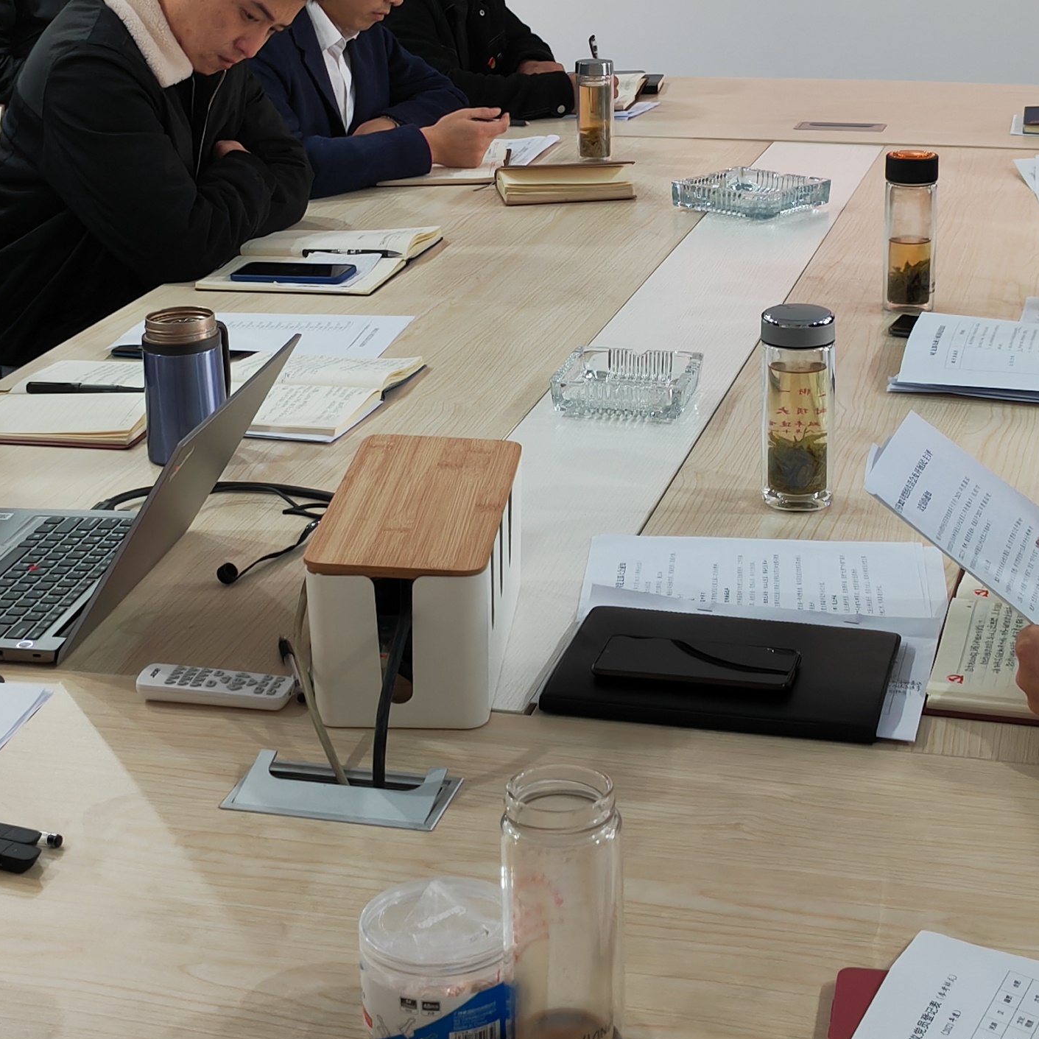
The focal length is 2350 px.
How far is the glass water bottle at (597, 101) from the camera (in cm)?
408.2
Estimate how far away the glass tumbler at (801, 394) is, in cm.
224.6
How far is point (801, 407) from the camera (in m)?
2.213
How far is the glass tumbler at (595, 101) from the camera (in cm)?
408.2
